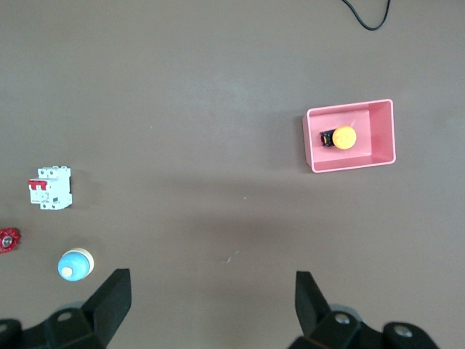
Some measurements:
[request] Left or right of the gripper: the yellow button at (x=344, y=136)?
[reply] right
[request] After a 0.62 meters push forward along its pointing axis, is the end effector still shy of the yellow button at (x=344, y=136)?
[reply] no
[request] Quick one: in the hand's frame, is the yellow button at (x=344, y=136) up or down from the tool line, and how far?
[reply] 0.089 meters up
